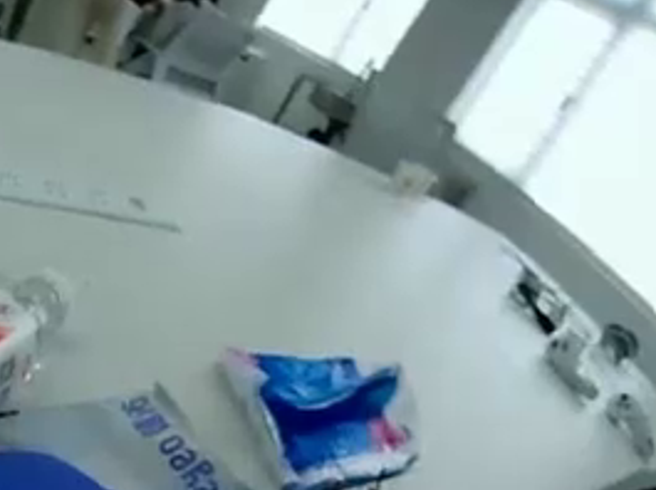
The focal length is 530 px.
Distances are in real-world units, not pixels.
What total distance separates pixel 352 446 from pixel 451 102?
279.2cm

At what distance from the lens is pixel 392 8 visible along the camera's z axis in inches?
131.81

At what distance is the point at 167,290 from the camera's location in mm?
375

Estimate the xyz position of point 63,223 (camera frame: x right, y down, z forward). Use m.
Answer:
(-0.204, -0.023, 0.375)

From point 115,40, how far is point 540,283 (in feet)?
7.048

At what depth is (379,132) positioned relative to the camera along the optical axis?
1492 mm

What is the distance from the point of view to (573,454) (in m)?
0.552

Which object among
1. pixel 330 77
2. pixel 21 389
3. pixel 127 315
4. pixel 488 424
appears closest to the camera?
pixel 21 389

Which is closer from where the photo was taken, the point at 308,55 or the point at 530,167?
the point at 530,167

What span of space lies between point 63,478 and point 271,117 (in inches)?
128.47

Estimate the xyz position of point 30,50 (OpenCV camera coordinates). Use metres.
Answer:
(-0.500, -0.368, 0.777)

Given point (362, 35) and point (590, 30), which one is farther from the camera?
point (362, 35)

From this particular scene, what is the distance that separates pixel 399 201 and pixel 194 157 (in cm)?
62.3

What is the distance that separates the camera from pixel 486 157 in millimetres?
2671

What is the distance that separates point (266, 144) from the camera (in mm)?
969

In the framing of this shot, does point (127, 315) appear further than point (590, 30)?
No

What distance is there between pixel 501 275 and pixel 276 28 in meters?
3.687

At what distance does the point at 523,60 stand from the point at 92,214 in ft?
8.839

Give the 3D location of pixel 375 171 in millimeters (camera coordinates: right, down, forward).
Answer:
(124, -193, 1372)

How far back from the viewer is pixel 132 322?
1.051 feet

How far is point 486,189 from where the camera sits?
2.630 meters

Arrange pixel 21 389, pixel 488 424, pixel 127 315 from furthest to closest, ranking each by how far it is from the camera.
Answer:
1. pixel 488 424
2. pixel 127 315
3. pixel 21 389

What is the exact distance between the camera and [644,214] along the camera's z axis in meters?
2.043
